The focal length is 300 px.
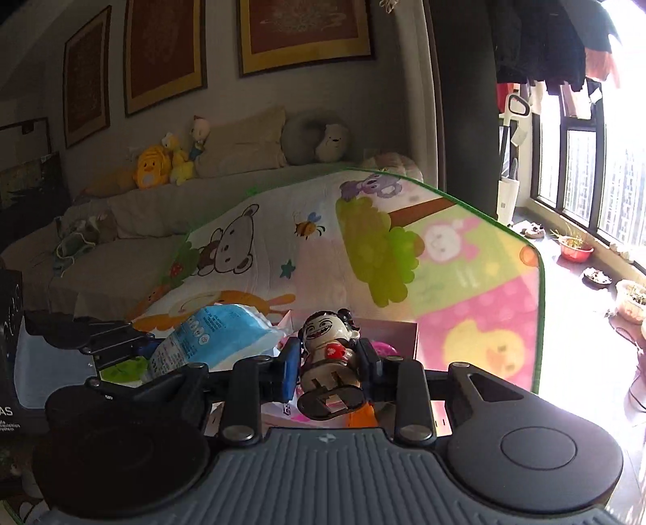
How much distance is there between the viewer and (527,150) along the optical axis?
2.903 meters

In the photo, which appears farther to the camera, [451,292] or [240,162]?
[240,162]

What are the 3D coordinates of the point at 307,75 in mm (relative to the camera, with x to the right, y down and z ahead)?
(-95, -973, 1262)

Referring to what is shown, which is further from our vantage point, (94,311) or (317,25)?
(317,25)

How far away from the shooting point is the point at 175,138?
149.2 cm

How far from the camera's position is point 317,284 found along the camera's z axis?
25.00 inches

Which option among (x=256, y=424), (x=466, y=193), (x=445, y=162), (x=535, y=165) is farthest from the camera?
(x=535, y=165)

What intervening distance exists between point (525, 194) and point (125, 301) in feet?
13.095

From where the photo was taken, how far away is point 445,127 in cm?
86.0

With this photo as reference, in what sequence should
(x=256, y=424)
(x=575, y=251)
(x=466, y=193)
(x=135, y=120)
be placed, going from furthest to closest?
1. (x=575, y=251)
2. (x=135, y=120)
3. (x=466, y=193)
4. (x=256, y=424)

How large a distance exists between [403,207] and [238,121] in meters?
1.205

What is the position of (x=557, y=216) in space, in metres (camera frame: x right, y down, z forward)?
(2.345, -0.565, 2.362)

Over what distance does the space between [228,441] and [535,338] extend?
0.447m

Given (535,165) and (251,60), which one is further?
(535,165)

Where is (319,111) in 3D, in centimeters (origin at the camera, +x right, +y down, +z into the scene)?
(-3.6, -77.4, 130.4)

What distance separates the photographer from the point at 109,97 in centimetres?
145.6

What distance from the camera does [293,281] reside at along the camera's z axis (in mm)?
671

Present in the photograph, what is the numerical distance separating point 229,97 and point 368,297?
141.6 centimetres

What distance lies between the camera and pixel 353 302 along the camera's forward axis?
22.57 inches

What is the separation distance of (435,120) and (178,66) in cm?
152.9

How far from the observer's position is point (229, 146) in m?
1.337

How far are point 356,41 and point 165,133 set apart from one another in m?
1.216

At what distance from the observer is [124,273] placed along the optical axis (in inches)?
41.70
